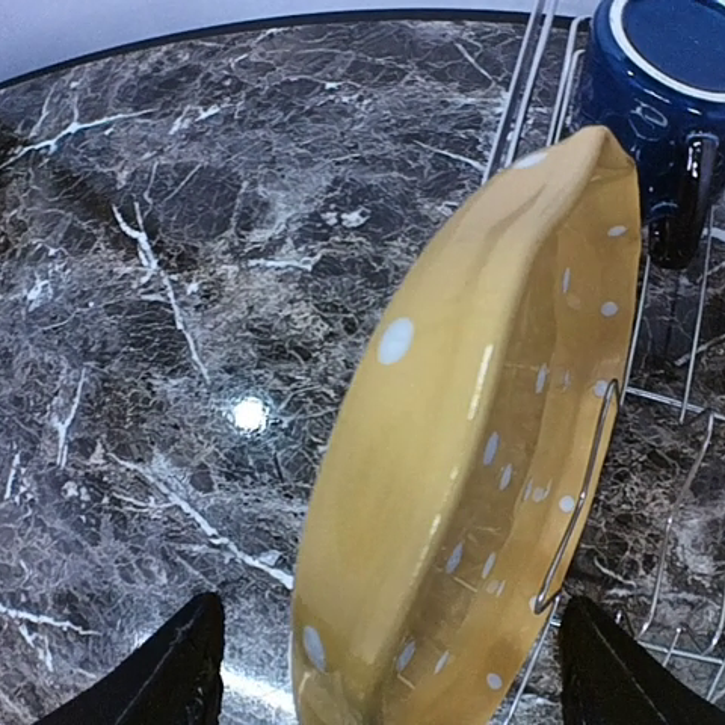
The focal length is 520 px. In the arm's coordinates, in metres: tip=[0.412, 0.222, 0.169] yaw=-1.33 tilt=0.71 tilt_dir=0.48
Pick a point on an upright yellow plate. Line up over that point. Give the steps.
Upright yellow plate: pixel (481, 438)
Where the gripper would land: (391, 625)
Gap right in the image ~ 0.020 m
Gap up in the image ~ 0.033 m
Image right, in the arm's axes = (cos(yaw), sin(yaw)) = (cos(-1.33), sin(-1.33)) = (0.238, -0.971)
Image up, in the arm's axes = (-sin(yaw), cos(yaw)) = (0.971, 0.238)
Move = gap right * image right + gap up * image up = 0.020 * (0.238, -0.971) + 0.033 * (0.971, 0.238) = (0.037, -0.012) m
Goal = tip + move = (0.412, 0.222) + (0.037, -0.012) = (0.449, 0.210) m
Length of the move = sqrt(0.037**2 + (-0.012)**2) = 0.039 m
Already lined up (within 0.02 m)? 0.039 >= 0.02, so no
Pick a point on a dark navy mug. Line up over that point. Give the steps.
Dark navy mug: pixel (675, 83)
Where the gripper would land: (391, 625)
Gap right in the image ~ 0.098 m
Gap up in the image ~ 0.160 m
Image right, in the arm's axes = (cos(yaw), sin(yaw)) = (cos(-1.33), sin(-1.33)) = (0.238, -0.971)
Image up, in the arm's axes = (-sin(yaw), cos(yaw)) = (0.971, 0.238)
Move = gap right * image right + gap up * image up = 0.098 * (0.238, -0.971) + 0.160 * (0.971, 0.238) = (0.179, -0.057) m
Goal = tip + move = (0.412, 0.222) + (0.179, -0.057) = (0.591, 0.165) m
Length of the move = sqrt(0.179**2 + (-0.057)**2) = 0.188 m
Already lined up (within 0.02 m)? 0.188 >= 0.02, so no
